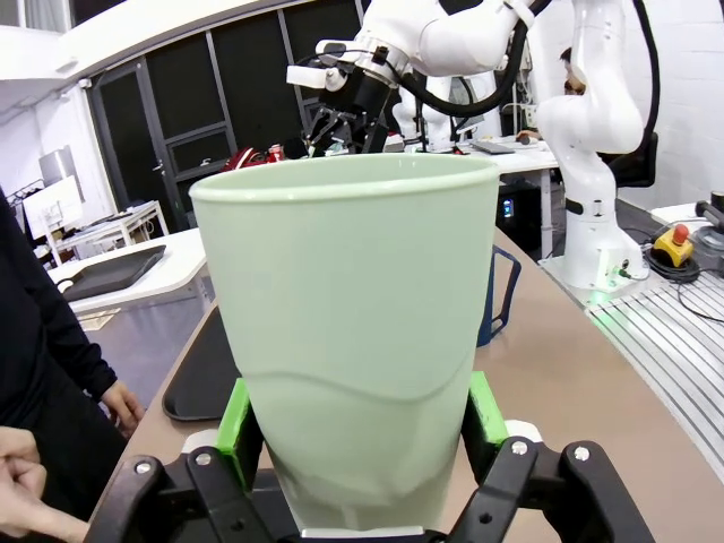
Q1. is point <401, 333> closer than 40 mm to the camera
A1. Nope.

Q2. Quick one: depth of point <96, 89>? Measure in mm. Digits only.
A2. 3991

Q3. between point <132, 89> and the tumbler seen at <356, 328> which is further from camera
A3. point <132, 89>

